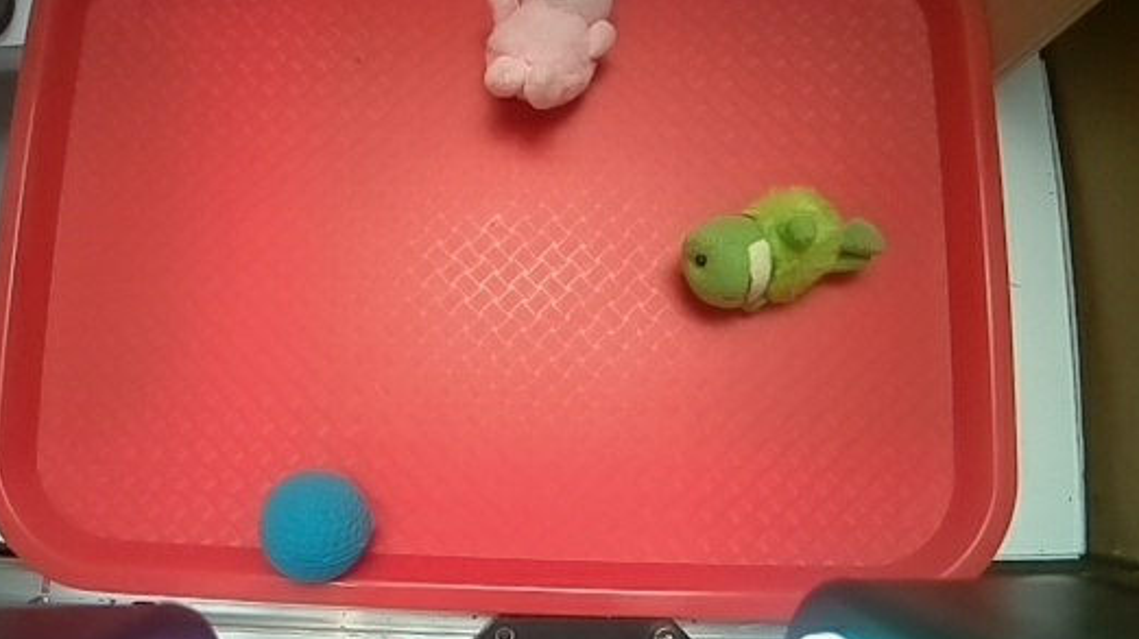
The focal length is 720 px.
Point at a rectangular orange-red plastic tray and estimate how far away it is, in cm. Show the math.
Pixel: (210, 186)
Endpoints: (1, 237), (1004, 261)
Span in pixels = sqrt((1004 - 1)^2 + (261 - 237)^2) = 1003 px
Real span: about 41.6 cm
Distance = focal length * real span / span in pixels = 720 * 41.6 / 1003 = 29.9 cm
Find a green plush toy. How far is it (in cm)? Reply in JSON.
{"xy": [771, 251], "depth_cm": 27.8}
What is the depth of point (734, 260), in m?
0.275
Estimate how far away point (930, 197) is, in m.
0.300
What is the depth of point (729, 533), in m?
0.288
